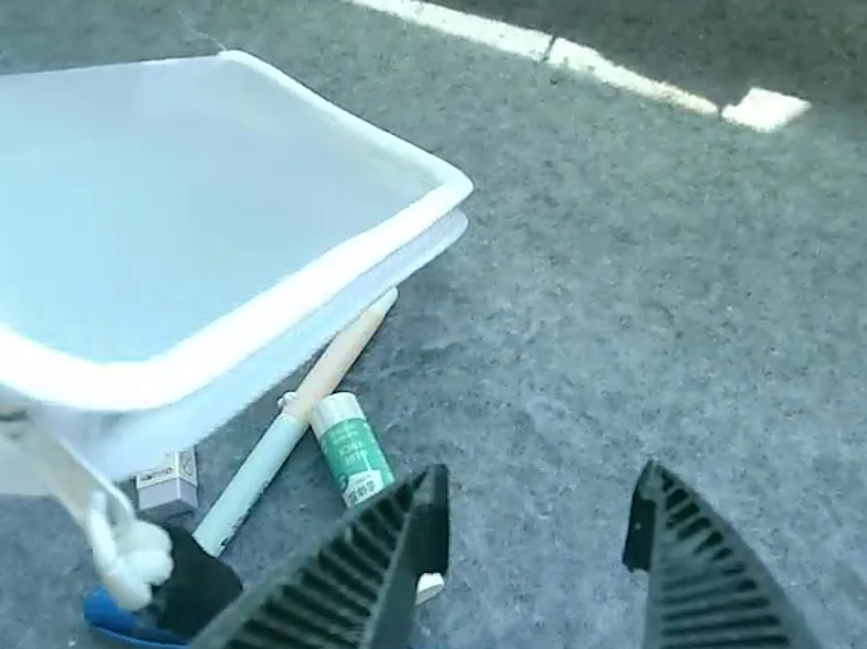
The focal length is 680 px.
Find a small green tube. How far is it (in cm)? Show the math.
Position in the image: (349, 450)
Edges: (324, 458), (372, 436)
Size in the image = sqrt((372 - 324)^2 + (458 - 436)^2) = 53 px
Real size: about 1.9 cm
Depth = focal length * real size / size in the image = 680 * 1.9 / 53 = 24.4 cm
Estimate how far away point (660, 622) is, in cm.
8.7
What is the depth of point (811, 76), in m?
0.36
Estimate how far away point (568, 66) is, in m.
0.36
